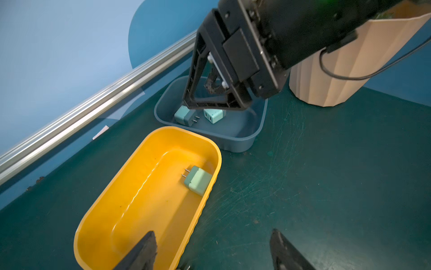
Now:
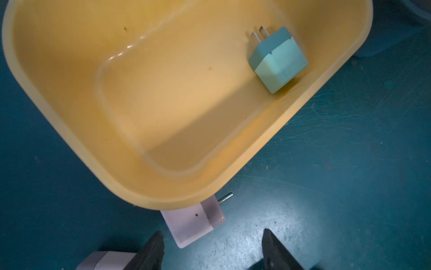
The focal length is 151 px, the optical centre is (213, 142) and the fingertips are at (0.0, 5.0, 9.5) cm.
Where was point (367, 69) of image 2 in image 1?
[254, 152]
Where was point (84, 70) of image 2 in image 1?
[103, 240]
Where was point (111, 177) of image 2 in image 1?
out of view
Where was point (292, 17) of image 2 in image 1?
[201, 154]
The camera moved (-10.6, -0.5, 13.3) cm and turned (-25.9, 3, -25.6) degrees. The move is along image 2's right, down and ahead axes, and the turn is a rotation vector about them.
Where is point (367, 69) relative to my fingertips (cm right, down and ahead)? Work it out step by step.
In image 1: (254, 152)
Lens distortion: small
Without the rotation = (254, 152) rotated by (25.9, -3, 25.6) degrees = (254, 100)
Disparity in x = 254 - 367 = -113 px
Pixels from centre = 254 - 213 = 41 px
Depth = (focal length · move right - pixels from centre · move ahead) / disparity = (151 · (-10.6) - 41 · 13.3) / (-113) = (-1600.6 - 545.3) / (-113) = -2145.9 / (-113) = 19.0 cm
Right of the camera ≈ 19.5 cm
Down from the camera ≈ -8.6 cm
From the fingertips = (right, down, depth) - fingertips = (19.5, -8.6, 19.0) - (0.0, 5.0, 9.5) = (19.5, -13.6, 9.5) cm
Between the fingers? no
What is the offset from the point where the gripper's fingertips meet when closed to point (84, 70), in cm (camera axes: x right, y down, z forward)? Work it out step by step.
In image 1: (103, 240)
Lens distortion: small, but non-square pixels can throw off triangulation
Depth ≈ 12.5 cm
Right of the camera ≈ -10.7 cm
Down from the camera ≈ -5.7 cm
From the fingertips = (right, down, depth) - fingertips = (-10.7, -5.7, 12.5) - (0.0, 5.0, 9.5) = (-10.7, -10.7, 3.0) cm
Between the fingers? no
